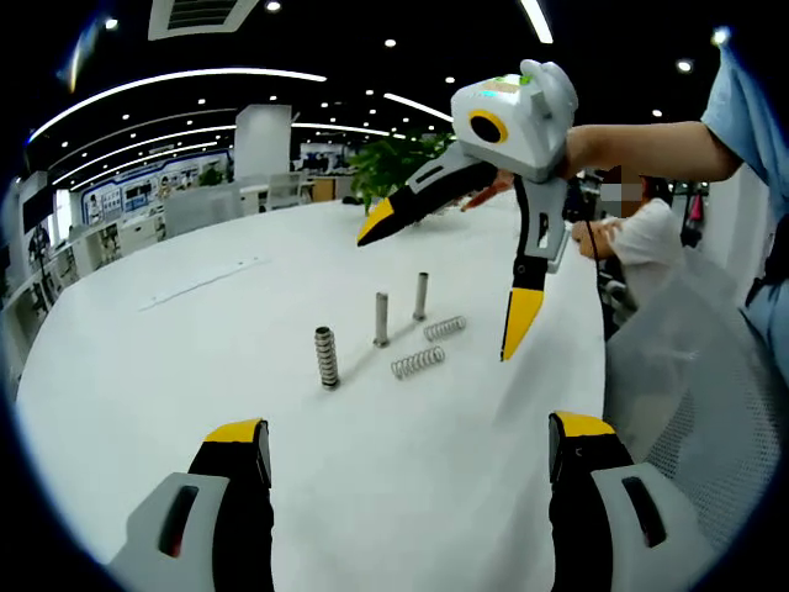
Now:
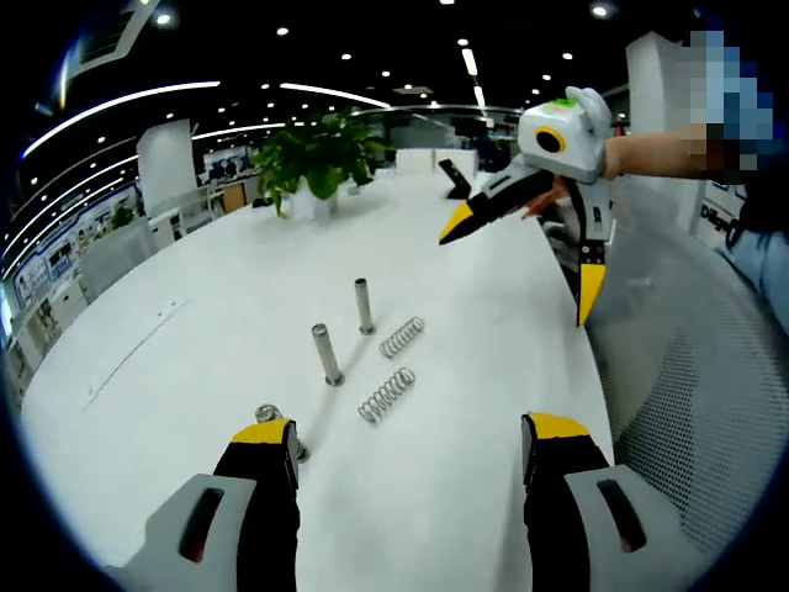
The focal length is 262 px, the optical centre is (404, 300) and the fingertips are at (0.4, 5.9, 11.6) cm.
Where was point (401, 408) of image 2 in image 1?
[426, 376]
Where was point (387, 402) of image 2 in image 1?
[416, 367]
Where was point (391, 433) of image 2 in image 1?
[413, 392]
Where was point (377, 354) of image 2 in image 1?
[421, 335]
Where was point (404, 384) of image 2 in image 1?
[435, 360]
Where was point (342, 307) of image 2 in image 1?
[402, 290]
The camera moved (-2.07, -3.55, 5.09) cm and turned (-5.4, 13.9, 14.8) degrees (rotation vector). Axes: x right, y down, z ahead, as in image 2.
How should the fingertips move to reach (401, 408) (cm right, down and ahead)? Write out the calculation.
Same point in image 1: (426, 376)
Lens distortion: too large to triangulate
Depth by eye ≈ 19.0 cm
Right of the camera ≈ -0.3 cm
Down from the camera ≈ 8.4 cm
From the fingertips = (right, down, depth) − fingertips = (-0.3, 8.4, 19.0) − (0.4, 5.9, 11.6) = (-0.7, 2.5, 7.4) cm
Between the fingers? no
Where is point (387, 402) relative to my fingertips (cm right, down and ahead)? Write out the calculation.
Same point in image 1: (416, 367)
Lens distortion: small
Without the rotation = (416, 367) rotated by (5.4, -13.9, -14.8) degrees = (366, 345)
Disparity in y = 345 − 402 = -57 px
Pixels from centre = 345 − 300 = 45 px
Depth = (focal length × move down − pixels from centre × move ahead) ÷ disparity = (262 × (-3.55) − 45 × 5.09) ÷ (-57) = (-930.1 − 229.05) ÷ (-57) = -1159.15 ÷ (-57) = 20.3 cm
Right of the camera ≈ -1.4 cm
Down from the camera ≈ 8.4 cm
From the fingertips = (right, down, depth) − fingertips = (-1.4, 8.4, 20.3) − (0.4, 5.9, 11.6) = (-1.8, 2.5, 8.7) cm
Between the fingers? no
